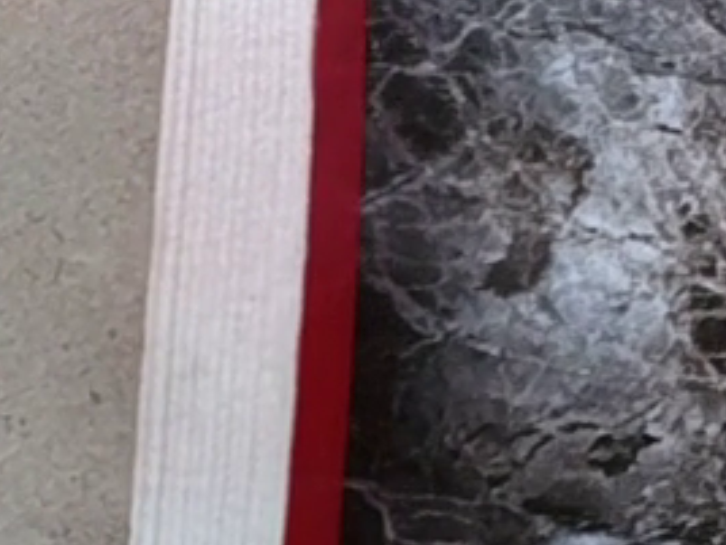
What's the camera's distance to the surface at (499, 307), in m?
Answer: 0.099 meters.
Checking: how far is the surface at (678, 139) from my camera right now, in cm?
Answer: About 9.7 centimeters from the camera.
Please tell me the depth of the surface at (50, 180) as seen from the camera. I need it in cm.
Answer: Somewhere near 10.6 centimeters.
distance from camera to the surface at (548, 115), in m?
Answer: I'd say 0.101 meters.
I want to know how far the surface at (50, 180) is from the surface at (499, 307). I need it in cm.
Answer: ~5.4 centimeters
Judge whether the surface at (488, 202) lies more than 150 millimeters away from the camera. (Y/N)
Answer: N.
